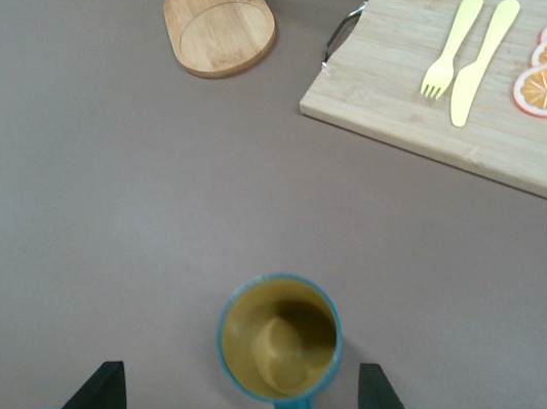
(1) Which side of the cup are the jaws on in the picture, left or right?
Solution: left
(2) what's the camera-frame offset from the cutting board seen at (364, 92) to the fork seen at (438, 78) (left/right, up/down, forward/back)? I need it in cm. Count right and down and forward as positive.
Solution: [7.2, -0.9, -1.8]
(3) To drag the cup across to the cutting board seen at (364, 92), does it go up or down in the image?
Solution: up
